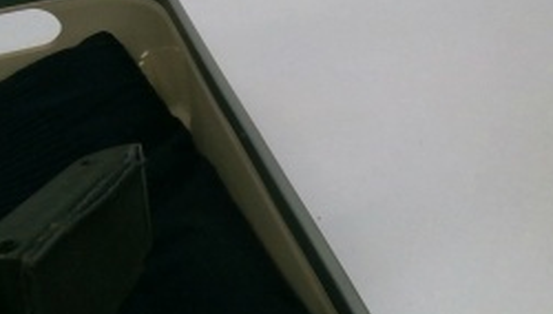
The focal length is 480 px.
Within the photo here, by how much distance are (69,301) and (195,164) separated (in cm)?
16.3

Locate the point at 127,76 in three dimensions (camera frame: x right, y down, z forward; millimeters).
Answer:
(-76, -42, 250)

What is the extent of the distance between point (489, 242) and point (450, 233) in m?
0.021

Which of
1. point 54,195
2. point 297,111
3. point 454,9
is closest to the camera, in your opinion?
point 54,195

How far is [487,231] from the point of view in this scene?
0.834 feet

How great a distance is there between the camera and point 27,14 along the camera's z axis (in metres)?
0.367

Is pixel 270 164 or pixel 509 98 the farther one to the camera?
pixel 509 98

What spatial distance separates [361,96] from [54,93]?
18.4 centimetres

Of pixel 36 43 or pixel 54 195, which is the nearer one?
pixel 54 195

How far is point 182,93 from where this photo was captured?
0.920ft

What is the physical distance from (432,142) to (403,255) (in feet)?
0.272

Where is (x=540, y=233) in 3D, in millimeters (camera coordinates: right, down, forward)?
(144, 42, 254)

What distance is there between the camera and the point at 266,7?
1.249 ft

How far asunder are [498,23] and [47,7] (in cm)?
32.5

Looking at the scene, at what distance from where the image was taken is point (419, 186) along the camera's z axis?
27.3 centimetres

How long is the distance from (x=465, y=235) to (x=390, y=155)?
63mm

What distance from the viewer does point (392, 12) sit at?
15.04 inches

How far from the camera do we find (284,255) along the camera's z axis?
0.565 ft

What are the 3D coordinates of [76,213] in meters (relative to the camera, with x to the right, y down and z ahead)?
(-0.029, 0.008, 0.071)

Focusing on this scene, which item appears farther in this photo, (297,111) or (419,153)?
(297,111)

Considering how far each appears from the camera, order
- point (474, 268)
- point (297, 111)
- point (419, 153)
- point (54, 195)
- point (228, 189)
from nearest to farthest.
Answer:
point (54, 195) < point (228, 189) < point (474, 268) < point (419, 153) < point (297, 111)

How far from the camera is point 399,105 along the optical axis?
314mm

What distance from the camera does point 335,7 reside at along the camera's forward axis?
38.3cm
